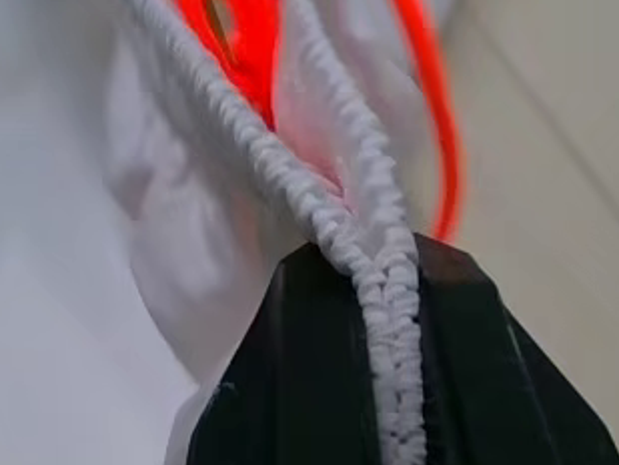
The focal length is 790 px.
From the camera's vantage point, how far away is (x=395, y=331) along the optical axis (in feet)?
0.23

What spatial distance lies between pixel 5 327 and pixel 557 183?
0.691 feet

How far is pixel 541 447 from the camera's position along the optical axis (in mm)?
62

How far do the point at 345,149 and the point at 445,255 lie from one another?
17 millimetres

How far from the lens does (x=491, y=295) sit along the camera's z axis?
0.234 ft

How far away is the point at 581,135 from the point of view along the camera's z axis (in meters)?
0.33

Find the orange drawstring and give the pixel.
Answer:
[423, 41]

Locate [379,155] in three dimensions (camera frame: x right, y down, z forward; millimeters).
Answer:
(7, -8, 83)

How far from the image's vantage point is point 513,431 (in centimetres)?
6.2

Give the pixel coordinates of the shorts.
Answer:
[57,371]

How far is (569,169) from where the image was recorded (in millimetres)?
320

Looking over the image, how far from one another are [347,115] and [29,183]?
7.88 inches

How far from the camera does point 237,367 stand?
6.8 cm

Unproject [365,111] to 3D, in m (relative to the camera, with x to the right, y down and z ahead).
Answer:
(0.006, -0.014, 0.089)

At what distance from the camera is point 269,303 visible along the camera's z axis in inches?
2.81
